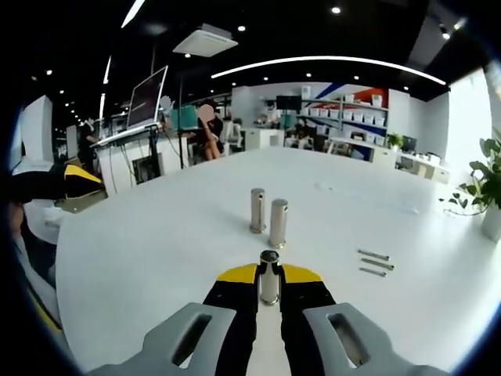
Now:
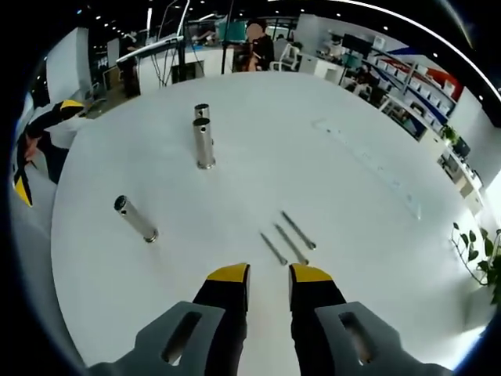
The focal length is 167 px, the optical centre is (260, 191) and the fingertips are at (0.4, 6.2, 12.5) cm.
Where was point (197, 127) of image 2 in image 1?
[278, 207]
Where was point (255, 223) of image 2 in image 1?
[352, 264]
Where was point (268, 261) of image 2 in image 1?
[375, 282]
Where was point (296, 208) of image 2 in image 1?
[363, 244]
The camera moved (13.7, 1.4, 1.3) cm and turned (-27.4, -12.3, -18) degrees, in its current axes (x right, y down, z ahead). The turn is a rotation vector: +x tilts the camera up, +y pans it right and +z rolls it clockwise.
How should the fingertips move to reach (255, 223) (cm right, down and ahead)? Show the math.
In image 1: (352, 264)
Lens distortion: too large to triangulate
Estimated depth ≈ 16.4 cm
Right of the camera = (x - centre x) · depth / focal length = (255 - 260) · 16.4 / 167 = -0.5 cm
Down from the camera = (y - centre y) · depth / focal length = (223 - 191) · 16.4 / 167 = 3.1 cm
From the fingertips = (right, down, depth) - fingertips = (-0.5, 3.1, 16.4) - (0.4, 6.2, 12.5) = (-0.9, -3.1, 3.9) cm
Between the fingers? no
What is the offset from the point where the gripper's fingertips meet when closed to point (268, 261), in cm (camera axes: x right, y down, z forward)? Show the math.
In image 1: (375, 282)
Lens distortion: too large to triangulate
Estimated depth ≈ 14.2 cm
Right of the camera ≈ 0.7 cm
Down from the camera ≈ 6.3 cm
From the fingertips = (right, down, depth) - fingertips = (0.7, 6.3, 14.2) - (0.4, 6.2, 12.5) = (0.3, 0.1, 1.7) cm
Between the fingers? no
